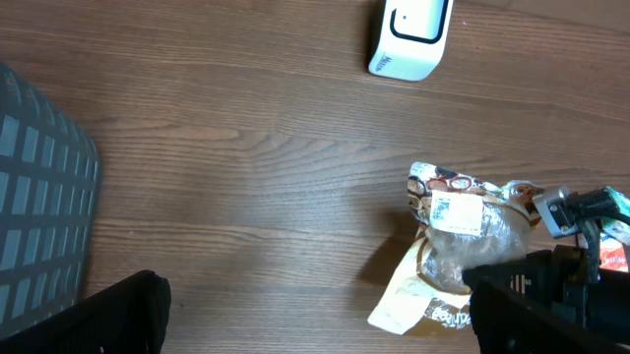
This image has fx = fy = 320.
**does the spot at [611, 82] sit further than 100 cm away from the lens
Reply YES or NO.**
NO.

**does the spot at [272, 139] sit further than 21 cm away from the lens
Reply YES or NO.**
YES.

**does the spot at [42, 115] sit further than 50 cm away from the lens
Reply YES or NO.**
NO.

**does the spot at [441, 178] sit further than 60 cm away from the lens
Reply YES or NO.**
NO.

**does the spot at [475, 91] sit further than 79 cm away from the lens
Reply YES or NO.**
NO.

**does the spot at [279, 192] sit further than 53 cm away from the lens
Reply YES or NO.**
NO.

